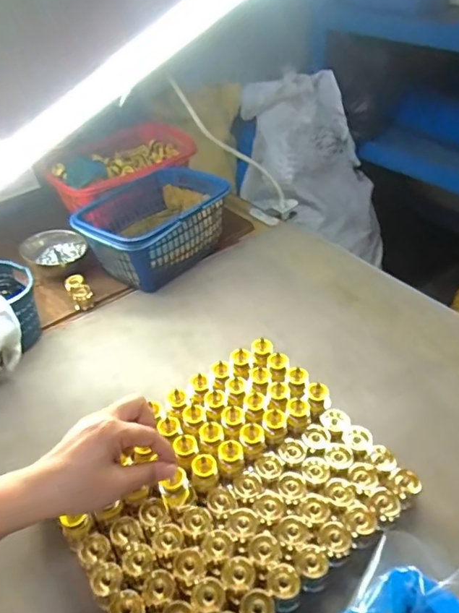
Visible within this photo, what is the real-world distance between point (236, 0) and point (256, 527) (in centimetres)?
63.0

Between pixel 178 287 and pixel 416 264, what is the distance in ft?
3.940

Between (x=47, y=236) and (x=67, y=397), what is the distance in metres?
0.338

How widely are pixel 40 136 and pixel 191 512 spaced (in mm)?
536

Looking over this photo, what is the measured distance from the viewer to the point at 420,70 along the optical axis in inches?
45.18

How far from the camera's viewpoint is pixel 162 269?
29.83 inches

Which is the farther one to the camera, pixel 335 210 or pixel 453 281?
pixel 453 281

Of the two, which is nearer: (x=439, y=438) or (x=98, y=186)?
(x=439, y=438)

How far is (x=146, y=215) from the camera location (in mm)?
890

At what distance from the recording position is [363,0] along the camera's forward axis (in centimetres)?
117.4

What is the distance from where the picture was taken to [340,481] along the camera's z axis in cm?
48.7

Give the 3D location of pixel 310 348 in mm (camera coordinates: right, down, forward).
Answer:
(112, 58, 664)

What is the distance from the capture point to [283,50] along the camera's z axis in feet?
4.199

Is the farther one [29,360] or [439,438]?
[29,360]

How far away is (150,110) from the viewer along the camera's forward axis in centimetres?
115.9

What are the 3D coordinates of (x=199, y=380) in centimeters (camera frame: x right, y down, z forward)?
(-3.7, 8.9, 56.7)

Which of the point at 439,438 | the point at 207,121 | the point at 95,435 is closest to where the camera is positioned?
the point at 95,435

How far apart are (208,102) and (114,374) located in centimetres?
81.8

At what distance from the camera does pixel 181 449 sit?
0.496m

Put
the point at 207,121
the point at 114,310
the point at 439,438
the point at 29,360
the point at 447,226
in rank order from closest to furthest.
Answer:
the point at 439,438 < the point at 29,360 < the point at 114,310 < the point at 207,121 < the point at 447,226

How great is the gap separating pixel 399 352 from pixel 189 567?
38.5 centimetres

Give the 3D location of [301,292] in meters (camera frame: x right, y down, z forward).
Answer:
(0.111, -0.021, 0.741)

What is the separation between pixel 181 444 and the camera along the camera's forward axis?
499 millimetres
